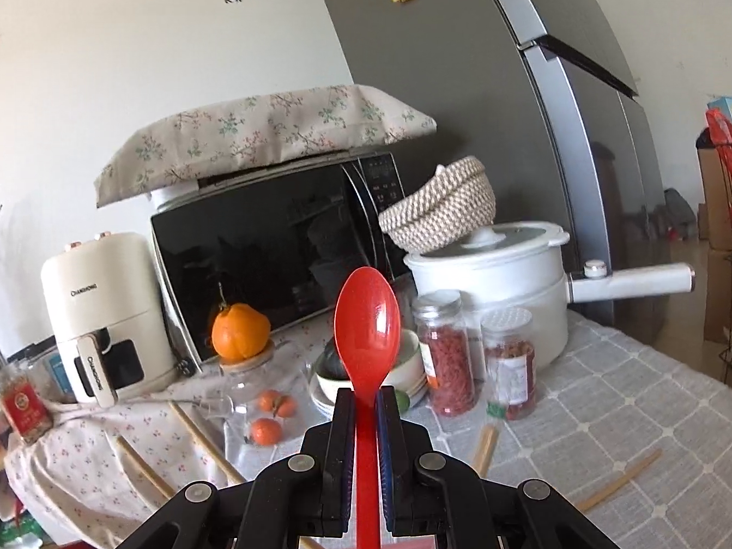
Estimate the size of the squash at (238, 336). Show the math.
Physical size ≈ 7.5 cm
Opposite edges: (233, 362), (246, 304)
Apparent size = √((246 − 233)² + (362 − 304)²) = 59 px
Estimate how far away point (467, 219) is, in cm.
39.5
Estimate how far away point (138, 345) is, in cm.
46.8
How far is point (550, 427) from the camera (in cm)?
31.1
